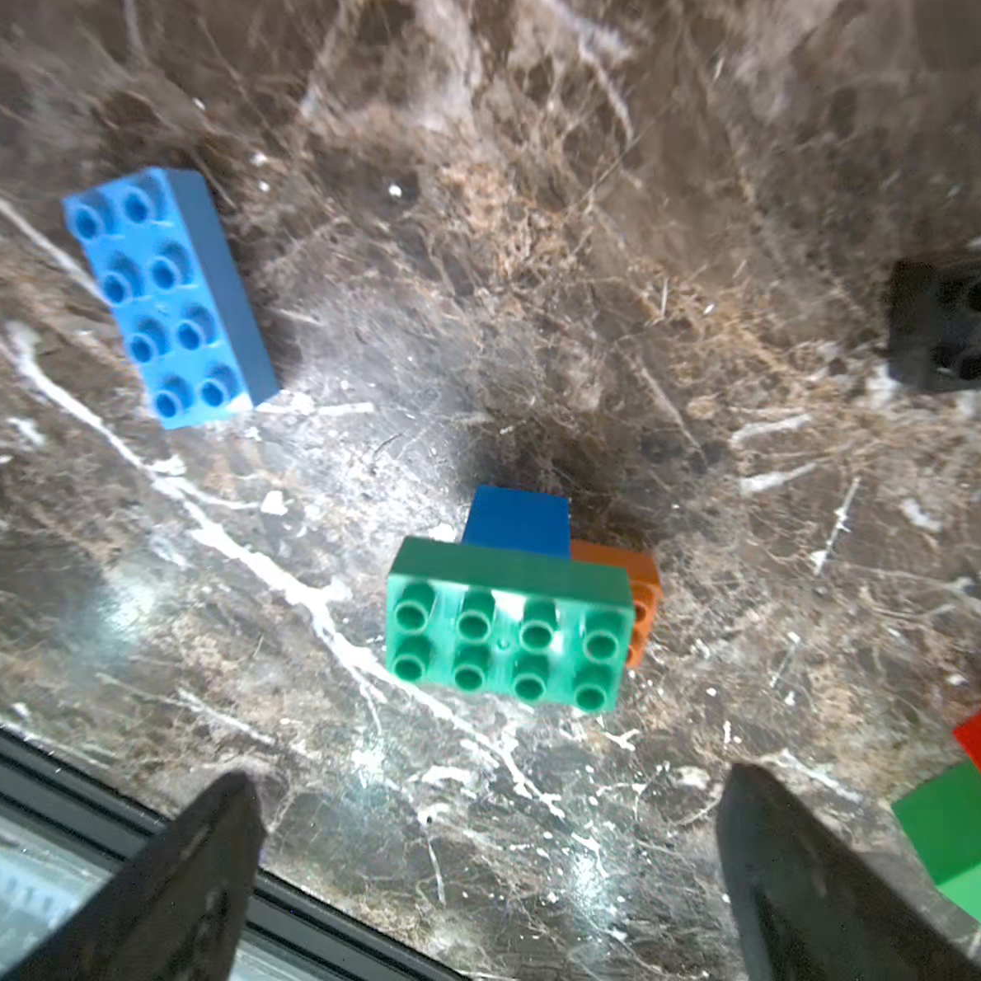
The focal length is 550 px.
Estimate the camera's range to the black square lego brick. Answer in meters. A rough figure will do. -> 0.14 m
The black square lego brick, left of the hand or right of it? -> right
From the gripper's perspective, how far above or below its aim is the black square lego brick in meters? A rough figure will do. -> up by 0.06 m
